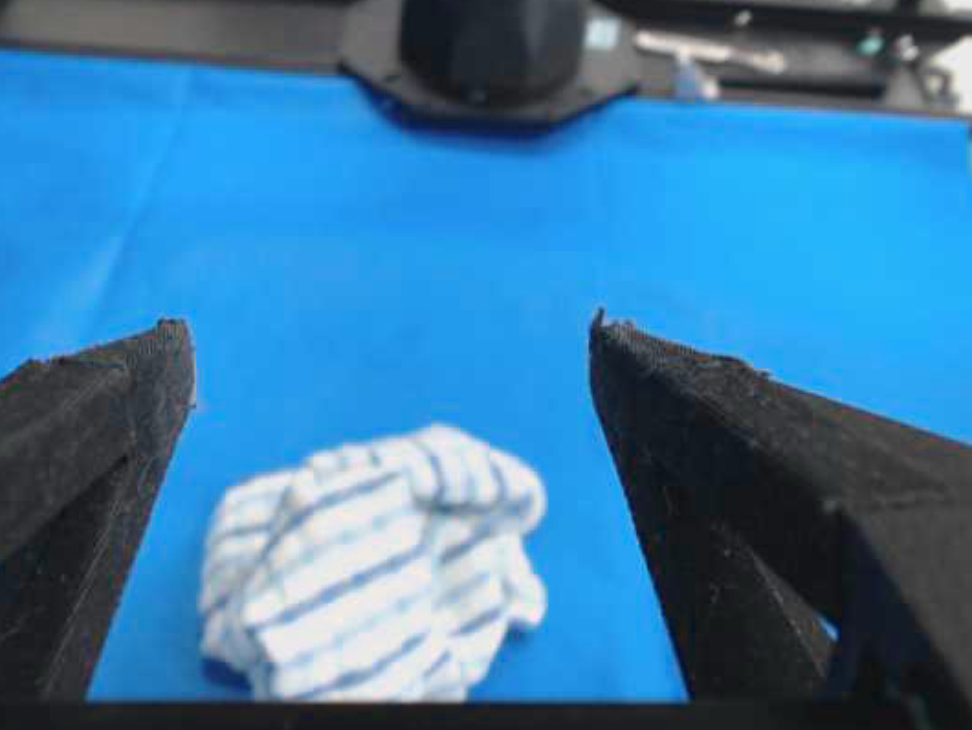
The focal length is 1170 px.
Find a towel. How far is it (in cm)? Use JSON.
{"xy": [371, 564], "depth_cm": 36.3}
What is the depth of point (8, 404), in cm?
12.2
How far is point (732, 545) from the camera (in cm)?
13.3
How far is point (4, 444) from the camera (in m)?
0.108
